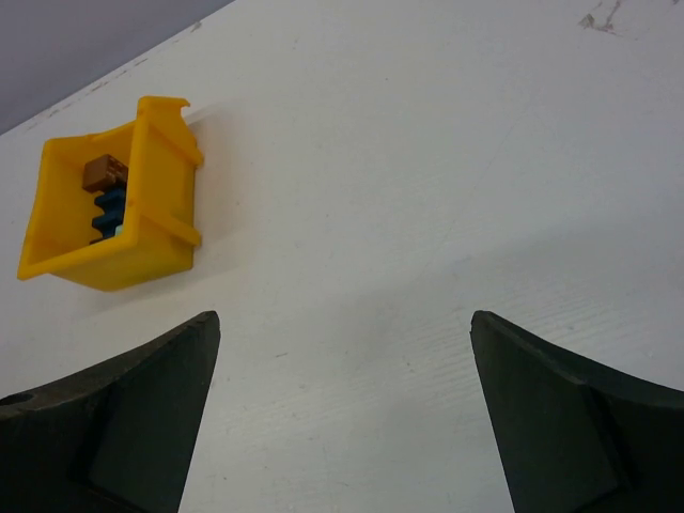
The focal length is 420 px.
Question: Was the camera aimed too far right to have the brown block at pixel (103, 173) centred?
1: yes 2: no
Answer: 1

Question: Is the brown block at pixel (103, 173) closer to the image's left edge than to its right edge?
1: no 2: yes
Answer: 2

